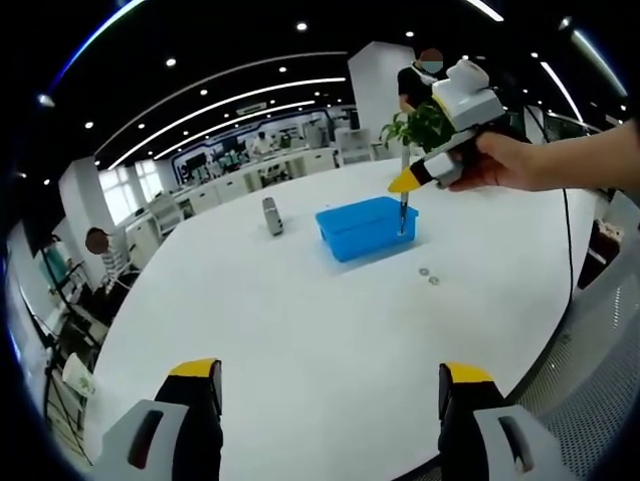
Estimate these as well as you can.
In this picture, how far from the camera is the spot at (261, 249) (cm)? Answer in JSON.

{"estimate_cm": 46.0}

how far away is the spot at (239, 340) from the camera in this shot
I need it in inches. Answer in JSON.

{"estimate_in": 9.6}

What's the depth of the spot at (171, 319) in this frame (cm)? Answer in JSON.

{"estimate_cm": 30.4}

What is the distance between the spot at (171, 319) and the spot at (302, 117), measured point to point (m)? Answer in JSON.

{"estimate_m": 5.759}

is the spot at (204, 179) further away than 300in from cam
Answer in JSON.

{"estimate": false}

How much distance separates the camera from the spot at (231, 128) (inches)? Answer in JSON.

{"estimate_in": 188.2}

